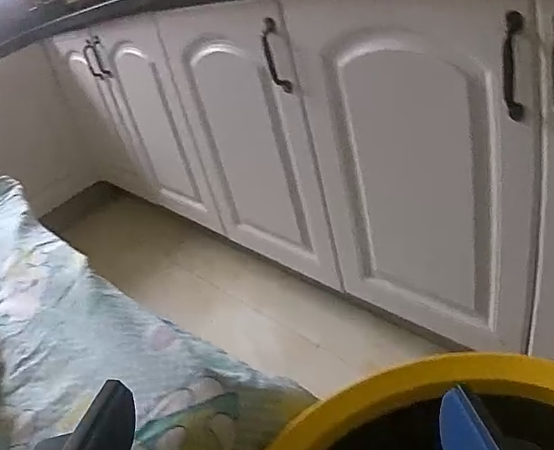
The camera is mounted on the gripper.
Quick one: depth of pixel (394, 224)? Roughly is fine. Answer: 80 centimeters
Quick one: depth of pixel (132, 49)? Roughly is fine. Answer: 115 centimeters
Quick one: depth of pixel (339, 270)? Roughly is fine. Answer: 100 centimeters
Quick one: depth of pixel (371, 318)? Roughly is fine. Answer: 106 centimeters
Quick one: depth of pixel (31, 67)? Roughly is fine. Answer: 158 centimeters
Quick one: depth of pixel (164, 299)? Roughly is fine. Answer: 131 centimeters
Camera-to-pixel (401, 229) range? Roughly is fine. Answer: 80 centimeters
